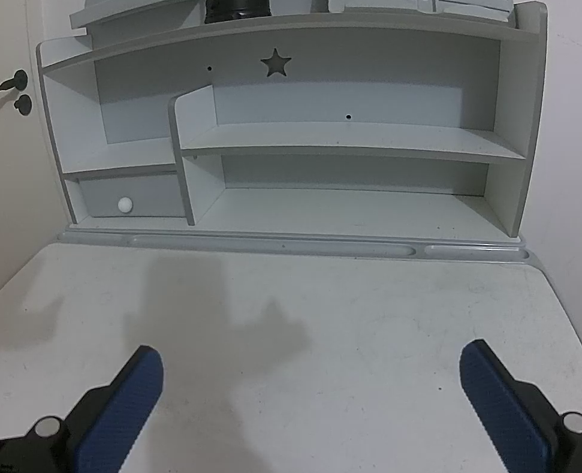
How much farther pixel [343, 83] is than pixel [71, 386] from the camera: 25 cm.
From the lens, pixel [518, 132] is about 43 cm away.
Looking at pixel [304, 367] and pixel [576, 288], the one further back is pixel [576, 288].
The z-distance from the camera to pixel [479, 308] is 35 cm.
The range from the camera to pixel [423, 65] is 50 cm.
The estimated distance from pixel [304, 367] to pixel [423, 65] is 47 cm.
